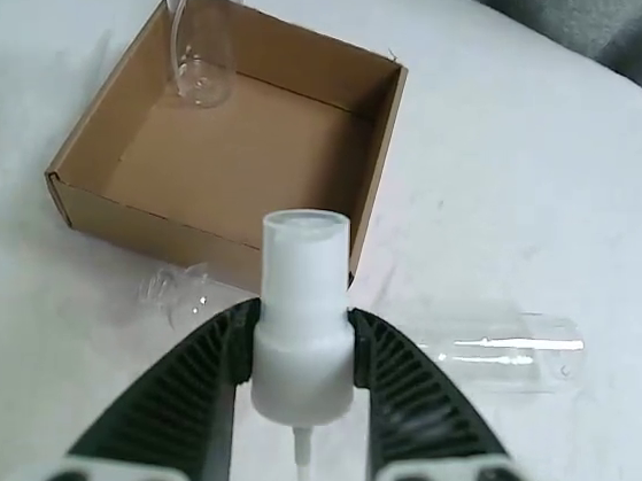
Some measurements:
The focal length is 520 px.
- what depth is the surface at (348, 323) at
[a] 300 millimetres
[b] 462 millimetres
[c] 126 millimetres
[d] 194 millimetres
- [c] 126 millimetres
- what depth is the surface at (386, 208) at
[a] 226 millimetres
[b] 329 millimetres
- [b] 329 millimetres
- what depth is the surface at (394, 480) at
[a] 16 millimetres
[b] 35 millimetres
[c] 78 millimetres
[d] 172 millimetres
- [c] 78 millimetres
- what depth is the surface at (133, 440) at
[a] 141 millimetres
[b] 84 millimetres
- [b] 84 millimetres
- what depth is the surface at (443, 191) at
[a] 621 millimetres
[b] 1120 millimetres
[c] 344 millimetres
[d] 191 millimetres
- [c] 344 millimetres
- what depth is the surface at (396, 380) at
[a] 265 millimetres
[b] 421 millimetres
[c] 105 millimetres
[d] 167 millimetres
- [c] 105 millimetres
